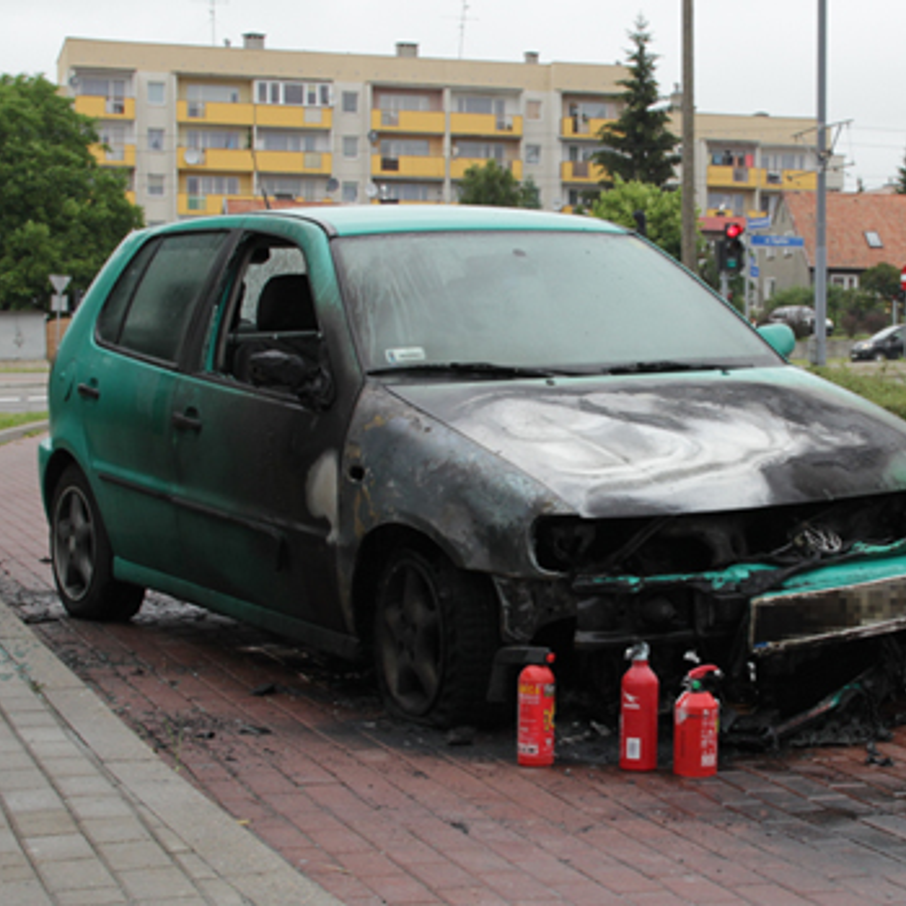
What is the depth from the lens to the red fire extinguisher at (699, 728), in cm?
486.3
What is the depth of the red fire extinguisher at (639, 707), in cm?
492.6
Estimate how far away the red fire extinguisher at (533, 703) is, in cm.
496.5
